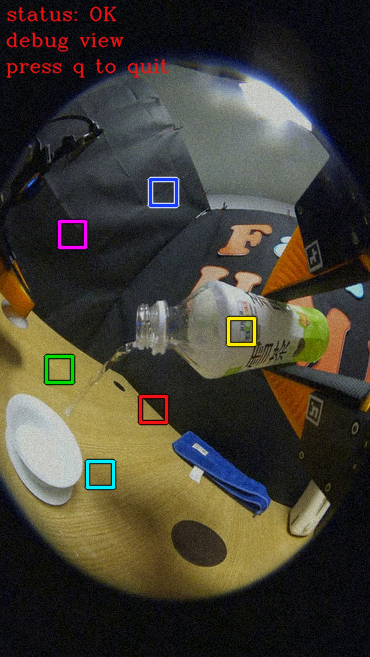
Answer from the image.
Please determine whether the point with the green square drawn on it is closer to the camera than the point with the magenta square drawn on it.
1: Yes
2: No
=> 1: Yes
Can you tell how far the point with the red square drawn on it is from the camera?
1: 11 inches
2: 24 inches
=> 2: 24 inches
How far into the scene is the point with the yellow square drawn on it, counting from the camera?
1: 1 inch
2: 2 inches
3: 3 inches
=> 3: 3 inches
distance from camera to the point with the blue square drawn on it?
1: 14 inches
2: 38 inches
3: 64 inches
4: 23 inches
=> 2: 38 inches
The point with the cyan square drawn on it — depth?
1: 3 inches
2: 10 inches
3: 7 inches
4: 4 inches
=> 3: 7 inches
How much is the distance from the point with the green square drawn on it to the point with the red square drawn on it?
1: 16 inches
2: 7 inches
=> 1: 16 inches
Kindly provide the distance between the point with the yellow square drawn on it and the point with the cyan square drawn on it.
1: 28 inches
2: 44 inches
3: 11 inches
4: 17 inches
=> 3: 11 inches
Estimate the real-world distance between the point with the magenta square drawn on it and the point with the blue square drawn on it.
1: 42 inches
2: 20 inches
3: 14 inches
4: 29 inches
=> 4: 29 inches
